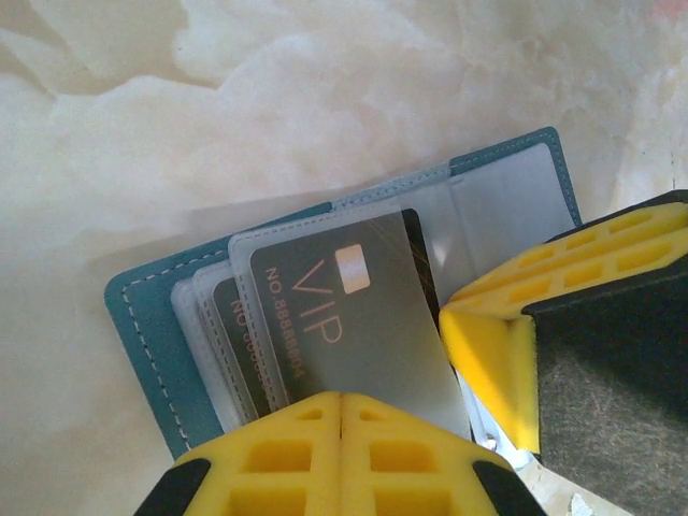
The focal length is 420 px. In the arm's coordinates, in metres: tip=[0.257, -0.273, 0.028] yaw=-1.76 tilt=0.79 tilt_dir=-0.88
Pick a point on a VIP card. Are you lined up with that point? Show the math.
VIP card: pixel (321, 313)
Spot straight below the gripper: (305, 402)
Gap right in the image ≈ -0.002 m
Gap up in the image ≈ 0.023 m
Image right, in the arm's axes = (cos(yaw), sin(yaw)) = (cos(-1.76), sin(-1.76)) = (-0.188, -0.982)
Image up, in the arm's axes = (-sin(yaw), cos(yaw)) = (0.982, -0.188)
Move = gap right · image right + gap up · image up = -0.002 · (-0.188, -0.982) + 0.023 · (0.982, -0.188) = (0.023, -0.002) m
New position = tip + move = (0.257, -0.273) + (0.023, -0.002) = (0.280, -0.275) m
Length of the move = √(0.023² + (-0.002)²) = 0.023 m
Lined up (within 0.02 m)? 0.023 ≥ 0.02, so no
